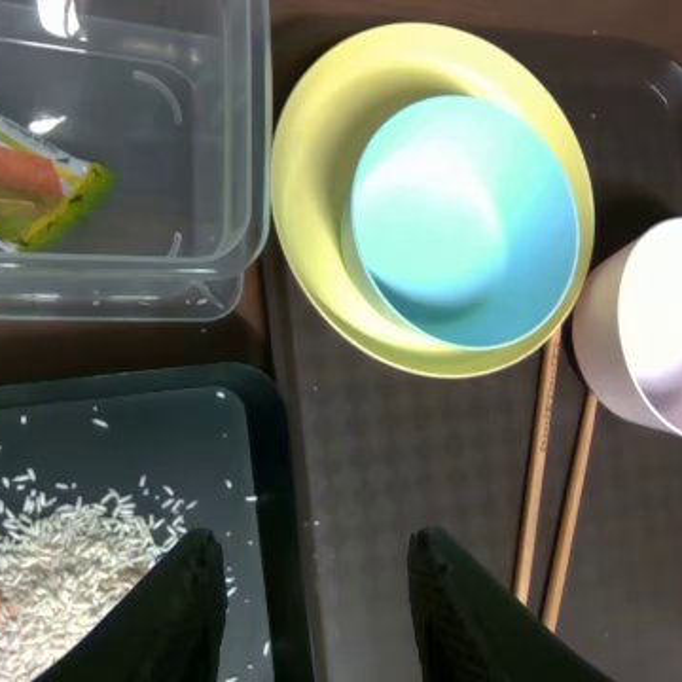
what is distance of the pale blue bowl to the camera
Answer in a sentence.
The z-distance from the camera to the pale blue bowl is 33.6 cm.
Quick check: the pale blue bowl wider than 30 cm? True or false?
False
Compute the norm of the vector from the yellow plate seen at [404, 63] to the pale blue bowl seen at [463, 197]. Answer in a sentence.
The real-world distance between the yellow plate seen at [404, 63] and the pale blue bowl seen at [463, 197] is approximately 7.7 cm.
